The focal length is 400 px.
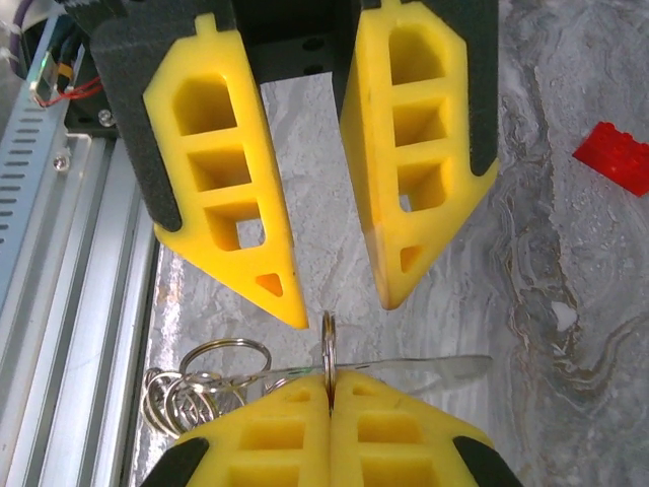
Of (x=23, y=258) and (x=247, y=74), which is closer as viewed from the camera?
(x=247, y=74)

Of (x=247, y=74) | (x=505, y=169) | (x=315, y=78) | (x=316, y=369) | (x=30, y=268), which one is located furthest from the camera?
(x=315, y=78)

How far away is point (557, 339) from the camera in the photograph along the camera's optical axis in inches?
10.90

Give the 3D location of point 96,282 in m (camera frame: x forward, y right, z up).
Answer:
(0.274, -0.160, -0.027)

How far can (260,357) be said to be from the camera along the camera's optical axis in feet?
0.852

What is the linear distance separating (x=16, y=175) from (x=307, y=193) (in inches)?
8.91

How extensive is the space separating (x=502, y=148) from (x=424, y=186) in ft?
0.950

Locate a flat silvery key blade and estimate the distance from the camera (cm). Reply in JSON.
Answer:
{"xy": [436, 365], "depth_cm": 26.5}

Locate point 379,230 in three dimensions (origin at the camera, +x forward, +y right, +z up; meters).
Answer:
(0.085, 0.012, 0.003)

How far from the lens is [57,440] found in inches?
9.21

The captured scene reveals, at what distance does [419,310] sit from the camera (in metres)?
0.279

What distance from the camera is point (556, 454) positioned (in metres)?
0.247

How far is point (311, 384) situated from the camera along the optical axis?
8.4 cm

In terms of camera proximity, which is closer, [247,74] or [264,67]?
[247,74]

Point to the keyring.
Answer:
(328, 340)

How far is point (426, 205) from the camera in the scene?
0.094 m

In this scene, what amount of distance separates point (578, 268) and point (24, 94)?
18.70 inches

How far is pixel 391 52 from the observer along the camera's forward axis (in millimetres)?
79

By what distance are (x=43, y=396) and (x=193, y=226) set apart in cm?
24.1
